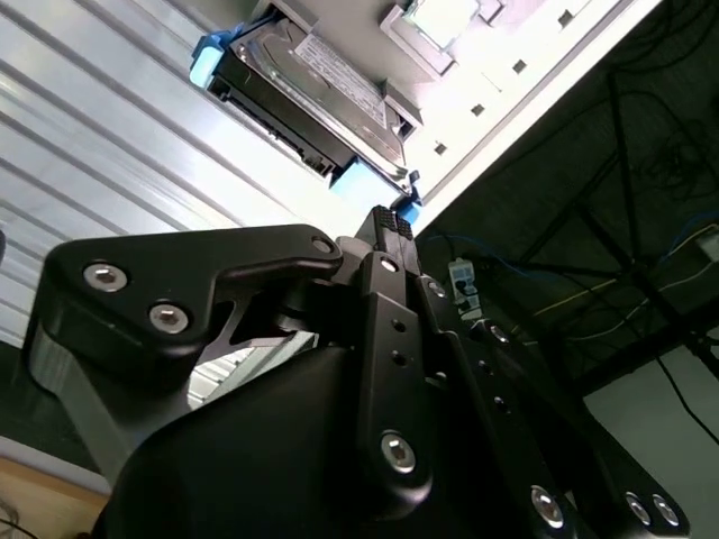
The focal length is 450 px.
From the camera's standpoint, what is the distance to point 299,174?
36.9cm

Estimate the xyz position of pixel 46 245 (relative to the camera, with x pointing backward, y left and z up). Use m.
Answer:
(-0.412, 0.292, 0.021)

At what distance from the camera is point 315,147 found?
196mm

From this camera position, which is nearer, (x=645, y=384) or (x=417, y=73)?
(x=417, y=73)

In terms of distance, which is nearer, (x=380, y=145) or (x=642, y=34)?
(x=380, y=145)

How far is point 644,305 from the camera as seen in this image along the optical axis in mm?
1464

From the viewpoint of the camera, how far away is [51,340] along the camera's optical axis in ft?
0.24

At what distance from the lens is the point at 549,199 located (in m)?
1.27

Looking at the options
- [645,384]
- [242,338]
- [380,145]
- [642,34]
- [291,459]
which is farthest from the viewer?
[645,384]

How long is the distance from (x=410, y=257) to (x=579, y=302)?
1522mm

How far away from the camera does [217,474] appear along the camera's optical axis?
0.06m

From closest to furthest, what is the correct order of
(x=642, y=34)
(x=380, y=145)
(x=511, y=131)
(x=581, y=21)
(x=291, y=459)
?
(x=291, y=459) < (x=380, y=145) < (x=581, y=21) < (x=511, y=131) < (x=642, y=34)

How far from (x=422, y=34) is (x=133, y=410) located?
0.966 feet

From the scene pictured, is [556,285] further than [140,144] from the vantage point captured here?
Yes

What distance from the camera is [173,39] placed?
313 millimetres

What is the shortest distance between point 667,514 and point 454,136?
0.30 meters

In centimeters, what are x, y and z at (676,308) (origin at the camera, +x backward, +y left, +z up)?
(-148.6, -107.8, -13.9)

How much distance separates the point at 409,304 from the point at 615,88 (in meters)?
1.24

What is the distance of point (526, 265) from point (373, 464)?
1339mm

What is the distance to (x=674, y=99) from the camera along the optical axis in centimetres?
112.2

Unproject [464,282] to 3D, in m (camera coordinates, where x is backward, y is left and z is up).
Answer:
(-1.427, -0.341, -0.048)

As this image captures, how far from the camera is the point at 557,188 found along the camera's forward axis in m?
1.25

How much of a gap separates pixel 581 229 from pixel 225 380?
3.821 ft
